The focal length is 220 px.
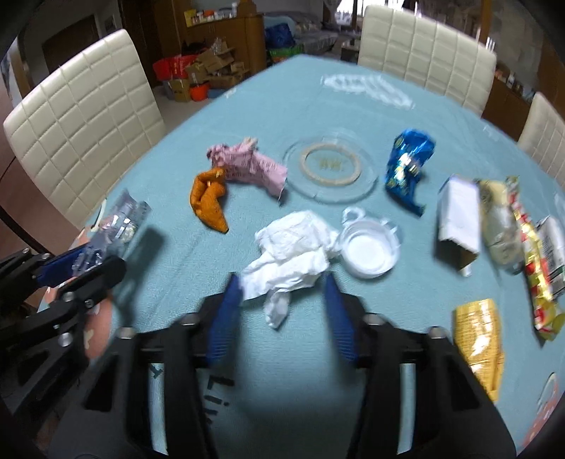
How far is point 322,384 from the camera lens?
0.318 feet

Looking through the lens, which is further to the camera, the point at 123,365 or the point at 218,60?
the point at 218,60

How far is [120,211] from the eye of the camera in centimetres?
11.7

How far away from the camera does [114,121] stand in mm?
377

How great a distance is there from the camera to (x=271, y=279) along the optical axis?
0.109m

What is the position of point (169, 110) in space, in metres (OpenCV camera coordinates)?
(-1.198, -1.238, 1.865)

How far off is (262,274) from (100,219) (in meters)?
0.182

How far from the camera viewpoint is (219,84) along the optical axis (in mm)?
1780

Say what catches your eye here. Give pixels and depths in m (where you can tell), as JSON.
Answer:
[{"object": "orange wrapper", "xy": [208, 201], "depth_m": 0.146}, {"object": "white lid", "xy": [367, 250], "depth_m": 0.139}, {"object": "blue wrapper", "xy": [405, 165], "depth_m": 0.153}, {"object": "crumpled white tissue", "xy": [292, 247], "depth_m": 0.114}, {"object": "glass plate", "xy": [367, 184]}, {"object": "pack", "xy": [119, 219], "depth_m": 0.114}]

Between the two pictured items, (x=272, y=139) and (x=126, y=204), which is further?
(x=272, y=139)

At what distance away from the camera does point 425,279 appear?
0.127 metres

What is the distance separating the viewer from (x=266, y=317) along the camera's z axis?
120 mm

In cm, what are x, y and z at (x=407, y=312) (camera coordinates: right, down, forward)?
(8.1, 5.5, 11.6)

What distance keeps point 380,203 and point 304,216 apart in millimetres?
79

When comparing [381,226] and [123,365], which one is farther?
[381,226]

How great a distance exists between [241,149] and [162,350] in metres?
0.161

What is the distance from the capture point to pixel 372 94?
0.927ft

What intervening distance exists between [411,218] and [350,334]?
0.400 feet
